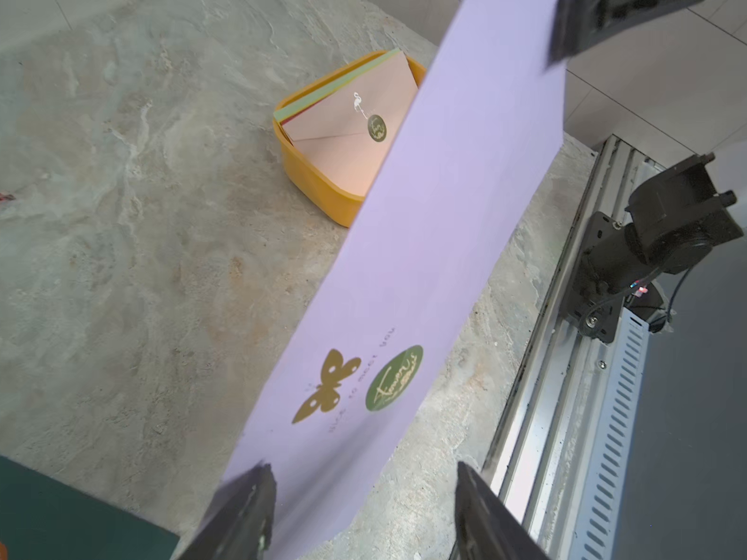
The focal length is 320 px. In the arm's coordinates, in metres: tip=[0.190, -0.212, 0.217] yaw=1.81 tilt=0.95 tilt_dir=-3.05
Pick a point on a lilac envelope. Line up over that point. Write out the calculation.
Lilac envelope: pixel (416, 294)
Spot straight below the gripper: (320, 468)
Gap right in the picture ≈ 0.015 m
Gap up in the picture ≈ 0.052 m
Picture right, in the arm's axes = (cos(yaw), sin(yaw)) = (cos(1.81), sin(1.81)) = (-0.237, 0.972)
Picture up, in the arm's axes = (-sin(yaw), cos(yaw)) = (-0.972, -0.237)
Move = gap right × picture right + gap up × picture up = 0.015 × (-0.237, 0.972) + 0.052 × (-0.972, -0.237) = (-0.054, 0.002) m
Target = tip + move = (0.190, -0.212) + (-0.054, 0.002) = (0.136, -0.210) m
Distance to move = √((-0.054)² + 0.002²) = 0.054 m
Already lined up (within 0.02 m)? 0.054 ≥ 0.02, so no
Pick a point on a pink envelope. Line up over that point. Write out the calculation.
Pink envelope: pixel (352, 141)
Spot straight below the gripper: (320, 468)
Gap right in the picture ≈ 0.012 m
Gap up in the picture ≈ 0.311 m
Picture right, in the arm's axes = (cos(yaw), sin(yaw)) = (cos(1.81), sin(1.81)) = (-0.237, 0.972)
Picture up, in the arm's axes = (-sin(yaw), cos(yaw)) = (-0.972, -0.237)
Move = gap right × picture right + gap up × picture up = 0.012 × (-0.237, 0.972) + 0.311 × (-0.972, -0.237) = (-0.305, -0.062) m
Target = tip + move = (0.190, -0.212) + (-0.305, -0.062) = (-0.115, -0.274) m
Distance to move = √((-0.305)² + (-0.062)²) = 0.311 m
Already lined up (within 0.02 m)? 0.311 ≥ 0.02, so no
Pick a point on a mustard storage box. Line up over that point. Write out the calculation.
Mustard storage box: pixel (312, 182)
Spot straight below the gripper: (320, 468)
Gap right in the picture ≈ -0.030 m
Gap up in the picture ≈ 0.258 m
Picture right, in the arm's axes = (cos(yaw), sin(yaw)) = (cos(1.81), sin(1.81)) = (-0.237, 0.972)
Picture up, in the arm's axes = (-sin(yaw), cos(yaw)) = (-0.972, -0.237)
Move = gap right × picture right + gap up × picture up = -0.030 × (-0.237, 0.972) + 0.258 × (-0.972, -0.237) = (-0.244, -0.090) m
Target = tip + move = (0.190, -0.212) + (-0.244, -0.090) = (-0.054, -0.302) m
Distance to move = √((-0.244)² + (-0.090)²) = 0.260 m
Already lined up (within 0.02 m)? 0.260 ≥ 0.02, so no
